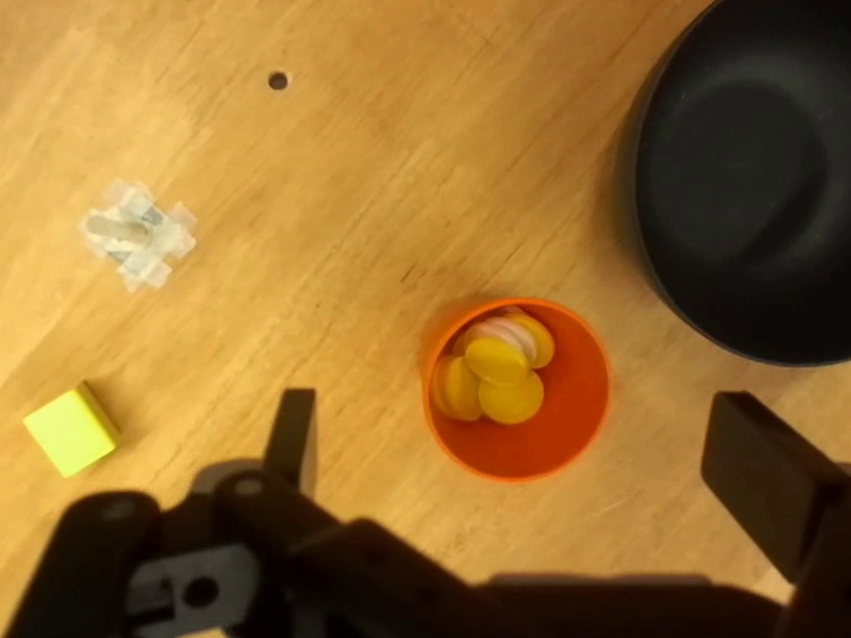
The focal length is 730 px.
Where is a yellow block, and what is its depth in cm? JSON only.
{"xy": [71, 426], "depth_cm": 33.9}
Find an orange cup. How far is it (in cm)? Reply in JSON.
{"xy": [512, 453], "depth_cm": 31.5}
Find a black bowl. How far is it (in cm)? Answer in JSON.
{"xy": [817, 168], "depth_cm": 36.6}
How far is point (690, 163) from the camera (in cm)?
36.2
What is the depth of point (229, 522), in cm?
10.9
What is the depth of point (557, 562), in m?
0.398
